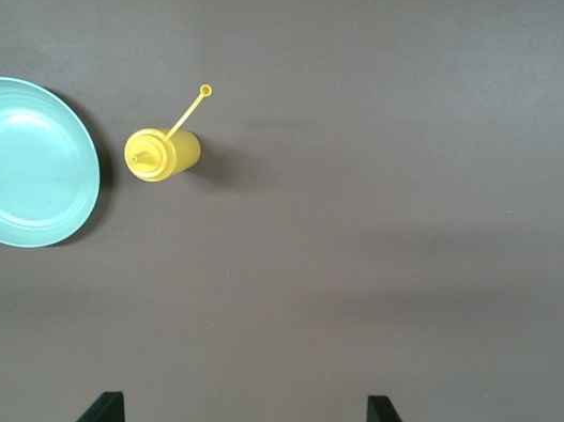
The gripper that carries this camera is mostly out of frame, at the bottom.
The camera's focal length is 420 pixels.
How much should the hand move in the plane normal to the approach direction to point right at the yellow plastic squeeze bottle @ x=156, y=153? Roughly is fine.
9 centimetres left, 12 centimetres up

